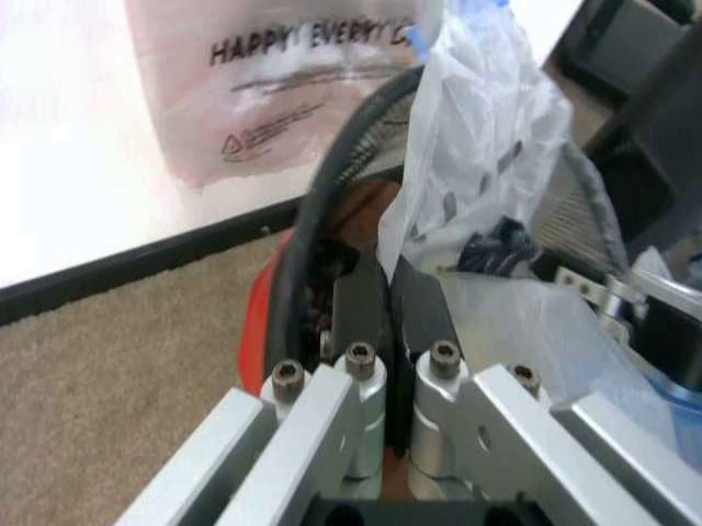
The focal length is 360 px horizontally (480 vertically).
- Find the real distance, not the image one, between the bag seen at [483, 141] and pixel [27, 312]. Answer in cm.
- approximately 53.8 centimeters
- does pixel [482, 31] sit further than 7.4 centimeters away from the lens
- yes
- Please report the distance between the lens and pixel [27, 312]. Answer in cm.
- approximately 43.1 centimeters
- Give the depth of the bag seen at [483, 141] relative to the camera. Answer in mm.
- approximately 160 millimeters
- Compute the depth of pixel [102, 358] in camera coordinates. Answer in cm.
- approximately 44.5 centimeters
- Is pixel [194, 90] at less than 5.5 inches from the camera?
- no
